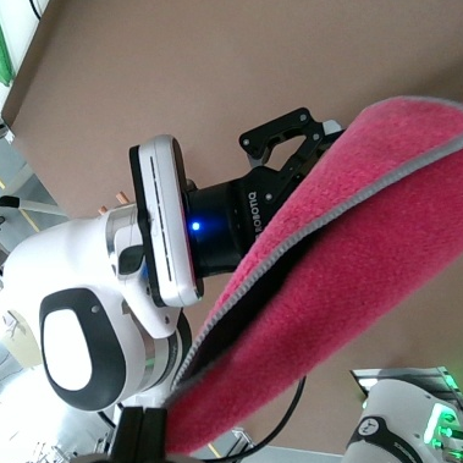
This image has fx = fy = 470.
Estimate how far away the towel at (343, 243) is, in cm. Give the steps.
Real span ≈ 6.1 cm
Endpoints: (297, 188), (394, 305)
Span in pixels = √((394 - 297)² + (305 - 188)²) = 152 px
Distance from the camera = focal length × real span / span in pixels = 470 × 6.1 / 152 = 18.9 cm
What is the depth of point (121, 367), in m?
0.392
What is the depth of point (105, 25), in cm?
83.5
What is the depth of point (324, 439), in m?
1.170
